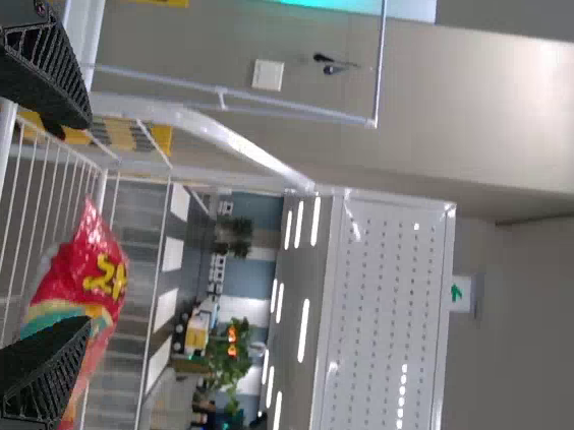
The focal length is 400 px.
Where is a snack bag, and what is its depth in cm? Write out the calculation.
Location: (83, 282)
Endpoints: (33, 297), (112, 332)
Span in the image = sqrt((112 - 33)^2 + (332 - 297)^2) = 86 px
Actual span ≈ 9.0 cm
Distance from the camera = focal length * actual span / span in the image = 400 * 9.0 / 86 = 41.9 cm
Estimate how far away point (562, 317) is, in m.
1.855
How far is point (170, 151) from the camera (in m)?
1.666
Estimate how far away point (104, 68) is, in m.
1.311
